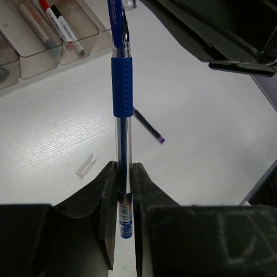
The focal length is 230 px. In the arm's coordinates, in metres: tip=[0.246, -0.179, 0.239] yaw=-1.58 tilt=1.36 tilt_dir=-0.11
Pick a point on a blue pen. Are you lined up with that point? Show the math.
Blue pen: at (122, 87)
Going straight down, the gripper lands at: (70, 213)
Gap right in the picture ≈ -0.022 m (measured in the arm's xy plane; from this camera angle, the point appears right of the landing spot)
Gap up in the picture ≈ 0.021 m
Picture right, in the arm's axes = (cos(yaw), sin(yaw)) = (cos(-1.58), sin(-1.58)) = (-0.009, -1.000)
Picture up, in the arm's axes = (-sin(yaw), cos(yaw)) = (1.000, -0.009)
Move = gap right * picture right + gap up * picture up = -0.022 * (-0.009, -1.000) + 0.021 * (1.000, -0.009) = (0.021, 0.022) m
Target = tip + move = (0.246, -0.179) + (0.021, 0.022) = (0.267, -0.157) m
Distance to move = sqrt(0.021^2 + 0.022^2) = 0.030 m
Lined up (within 0.02 m)? 0.030 >= 0.02, so no
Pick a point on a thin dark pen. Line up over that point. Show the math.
Thin dark pen: at (148, 124)
Going straight down, the gripper lands at: (70, 213)
Gap right in the picture ≈ 0.132 m
Gap up in the picture ≈ 0.176 m
Picture right, in the arm's axes = (cos(yaw), sin(yaw)) = (cos(-1.58), sin(-1.58)) = (-0.009, -1.000)
Picture up, in the arm's axes = (-sin(yaw), cos(yaw)) = (1.000, -0.009)
Move = gap right * picture right + gap up * picture up = 0.132 * (-0.009, -1.000) + 0.176 * (1.000, -0.009) = (0.175, -0.134) m
Target = tip + move = (0.246, -0.179) + (0.175, -0.134) = (0.421, -0.313) m
Distance to move = sqrt(0.175^2 + (-0.134)^2) = 0.220 m
Lined up before moving (within 0.02 m)? 0.220 >= 0.02, so no
